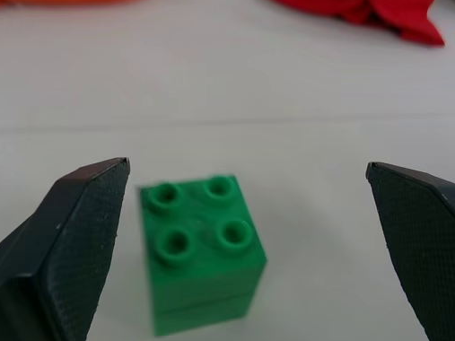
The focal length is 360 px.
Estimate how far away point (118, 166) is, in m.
0.103
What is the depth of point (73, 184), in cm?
7.4
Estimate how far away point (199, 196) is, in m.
0.111
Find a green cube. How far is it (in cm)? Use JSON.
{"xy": [205, 252], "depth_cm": 9.8}
